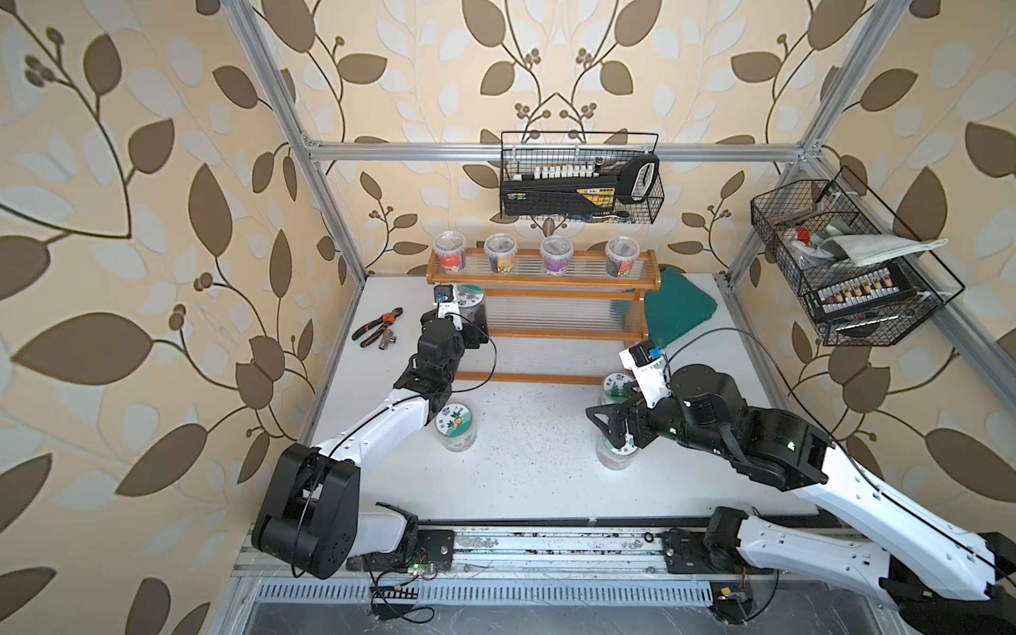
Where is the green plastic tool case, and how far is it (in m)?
(673, 311), 0.768 m
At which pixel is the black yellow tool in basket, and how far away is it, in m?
(593, 190), 0.826 m
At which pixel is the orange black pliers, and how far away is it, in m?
(381, 327), 1.098 m
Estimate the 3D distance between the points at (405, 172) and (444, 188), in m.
0.105
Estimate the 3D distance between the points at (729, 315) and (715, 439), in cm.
75.3
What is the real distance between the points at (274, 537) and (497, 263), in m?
0.563
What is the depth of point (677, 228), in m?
1.124
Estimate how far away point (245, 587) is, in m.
0.719
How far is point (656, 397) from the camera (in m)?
0.561
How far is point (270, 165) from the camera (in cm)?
85.0
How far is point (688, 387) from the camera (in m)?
0.472
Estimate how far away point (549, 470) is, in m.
0.860
